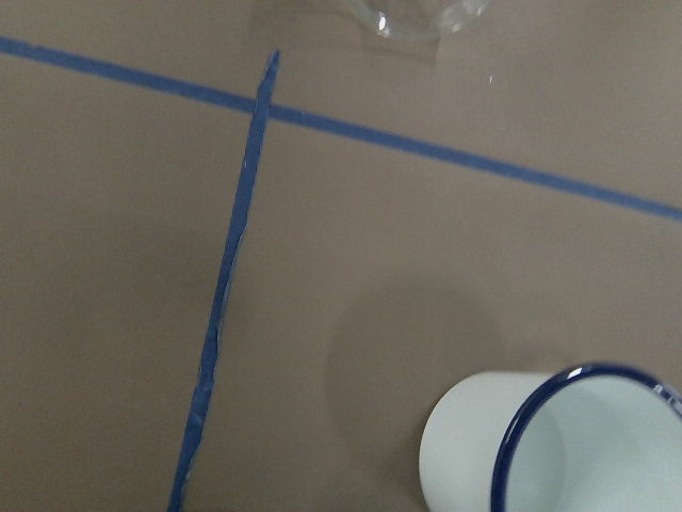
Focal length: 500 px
Question: Distance from camera: which is greater, point column 655, row 347 or point column 9, row 235?
Answer: point column 655, row 347

Question: distance point column 4, row 52 and point column 9, row 235
(Unit: cm)
Answer: 10.6

Question: From this vantage point, how far off is point column 518, row 321, in cm?
Answer: 31.4

Question: Estimate, in the real 3D scene, the distance from point column 94, row 322 to point column 655, row 347. (Unit: cm)
Answer: 35.0

Question: Would point column 4, row 52 be more than 10 cm from the camera in this shot?
Answer: Yes.

